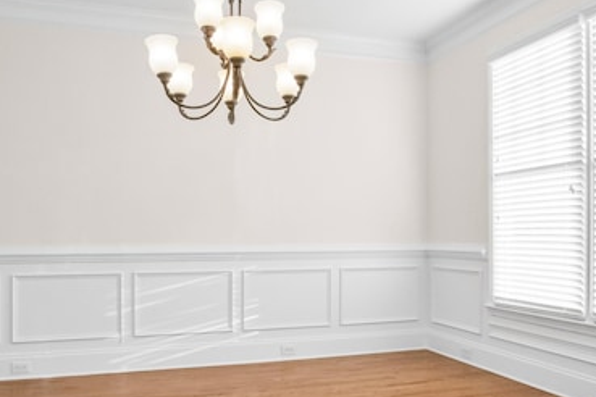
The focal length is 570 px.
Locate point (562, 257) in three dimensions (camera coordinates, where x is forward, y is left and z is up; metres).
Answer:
(4.04, -1.84, -0.42)

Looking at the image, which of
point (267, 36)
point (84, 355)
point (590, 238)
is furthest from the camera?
point (84, 355)

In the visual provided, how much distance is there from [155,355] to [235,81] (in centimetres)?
273

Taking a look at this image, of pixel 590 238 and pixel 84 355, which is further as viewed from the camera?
pixel 84 355

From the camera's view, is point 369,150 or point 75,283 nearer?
point 75,283

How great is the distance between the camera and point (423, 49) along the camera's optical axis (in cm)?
578

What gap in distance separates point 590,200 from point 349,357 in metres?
2.44

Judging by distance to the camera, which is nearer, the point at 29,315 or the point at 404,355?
the point at 29,315

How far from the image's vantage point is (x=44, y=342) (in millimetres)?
4400

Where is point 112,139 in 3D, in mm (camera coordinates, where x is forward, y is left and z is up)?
(4719, 1549, 483)

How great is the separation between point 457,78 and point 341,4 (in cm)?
133

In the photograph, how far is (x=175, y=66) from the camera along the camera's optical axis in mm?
2942

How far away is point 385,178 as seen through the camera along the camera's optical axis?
558cm

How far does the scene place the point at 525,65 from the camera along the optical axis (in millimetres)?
4497

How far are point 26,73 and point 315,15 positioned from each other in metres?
2.41

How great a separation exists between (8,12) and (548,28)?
4065 mm

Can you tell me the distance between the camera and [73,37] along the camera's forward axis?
4.68 meters

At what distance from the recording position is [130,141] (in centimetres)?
476

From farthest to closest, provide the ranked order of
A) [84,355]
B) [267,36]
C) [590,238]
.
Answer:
[84,355]
[590,238]
[267,36]

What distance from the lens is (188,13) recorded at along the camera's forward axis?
4897 mm

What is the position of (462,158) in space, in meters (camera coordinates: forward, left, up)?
(5.22, -1.47, 0.34)

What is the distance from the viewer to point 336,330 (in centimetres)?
527

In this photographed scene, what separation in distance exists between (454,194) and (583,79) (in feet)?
5.39
